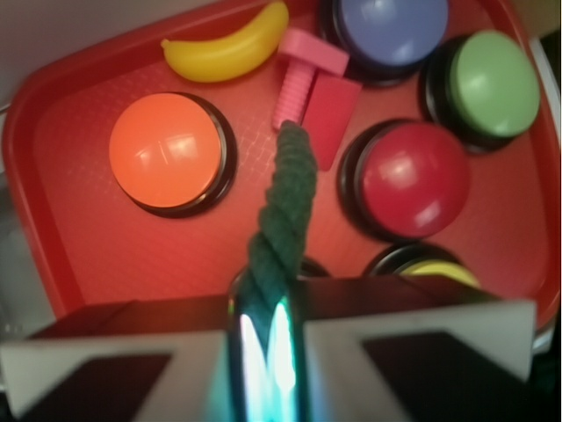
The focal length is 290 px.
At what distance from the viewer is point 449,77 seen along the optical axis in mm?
173

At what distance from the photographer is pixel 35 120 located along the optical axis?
204 millimetres

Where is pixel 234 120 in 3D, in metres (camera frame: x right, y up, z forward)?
(-0.023, 0.068, 0.208)

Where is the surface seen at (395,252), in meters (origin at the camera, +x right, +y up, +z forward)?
(0.091, -0.027, 0.203)

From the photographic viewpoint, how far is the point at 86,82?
0.202m

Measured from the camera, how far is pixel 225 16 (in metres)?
0.185

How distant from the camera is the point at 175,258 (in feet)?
0.712

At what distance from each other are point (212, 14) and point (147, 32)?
4.6 centimetres

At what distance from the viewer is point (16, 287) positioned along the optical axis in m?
0.224

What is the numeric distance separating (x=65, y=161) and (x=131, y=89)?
0.074 m

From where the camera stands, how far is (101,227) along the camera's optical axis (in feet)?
0.706

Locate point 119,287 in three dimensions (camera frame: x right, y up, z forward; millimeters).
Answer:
(-113, -55, 218)

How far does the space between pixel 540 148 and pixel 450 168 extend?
4.34 inches

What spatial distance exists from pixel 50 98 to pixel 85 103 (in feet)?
0.086

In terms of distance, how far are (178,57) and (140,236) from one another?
0.128 meters

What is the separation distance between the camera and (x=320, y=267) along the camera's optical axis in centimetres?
20.4

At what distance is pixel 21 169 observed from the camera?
0.200 m
